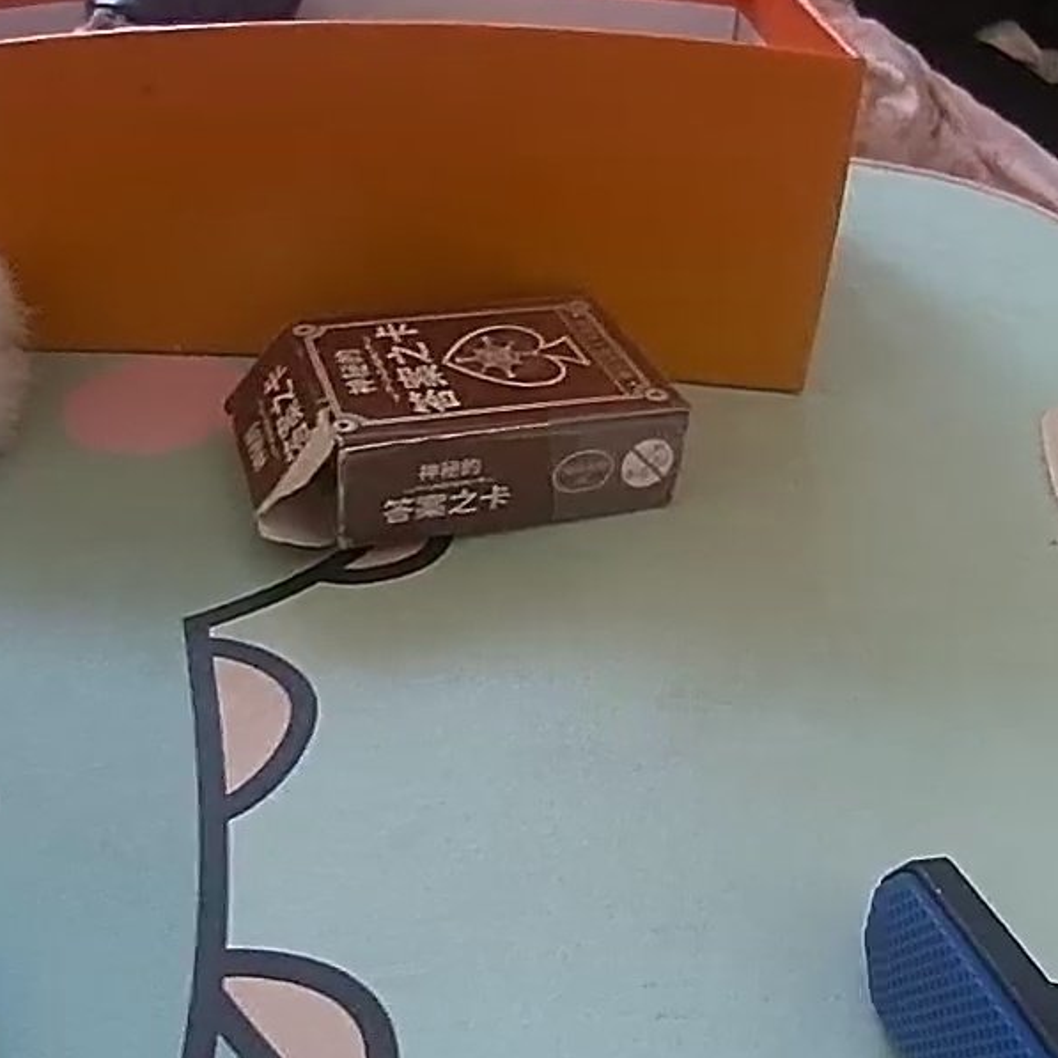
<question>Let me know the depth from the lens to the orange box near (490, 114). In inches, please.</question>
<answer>6.7 in.</answer>
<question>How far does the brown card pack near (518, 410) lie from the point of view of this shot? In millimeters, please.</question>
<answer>159 mm.</answer>
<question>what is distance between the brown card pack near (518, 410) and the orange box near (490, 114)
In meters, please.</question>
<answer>0.053 m.</answer>
